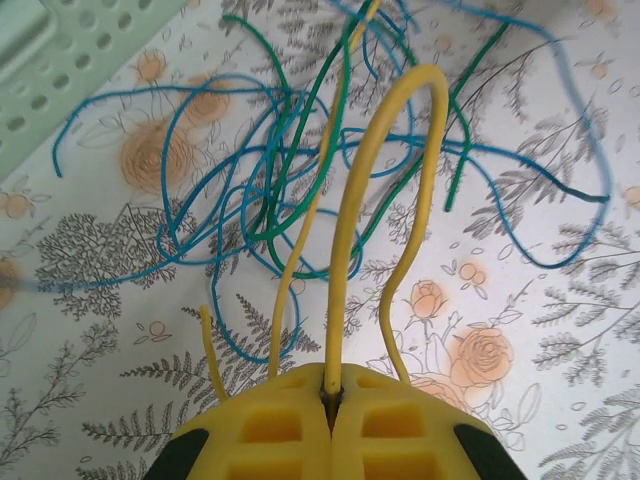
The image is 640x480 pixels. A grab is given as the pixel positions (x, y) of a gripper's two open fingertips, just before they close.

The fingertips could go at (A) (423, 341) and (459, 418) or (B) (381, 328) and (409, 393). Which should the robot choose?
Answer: B

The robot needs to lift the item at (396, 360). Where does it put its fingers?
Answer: [[371, 375], [419, 346]]

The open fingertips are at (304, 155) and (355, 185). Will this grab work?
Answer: No

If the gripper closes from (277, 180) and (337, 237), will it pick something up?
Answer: Yes

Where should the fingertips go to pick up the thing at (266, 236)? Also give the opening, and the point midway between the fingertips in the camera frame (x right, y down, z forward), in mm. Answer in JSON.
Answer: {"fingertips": [[272, 193], [316, 239]], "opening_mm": 34, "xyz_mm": [-15, -12, 199]}

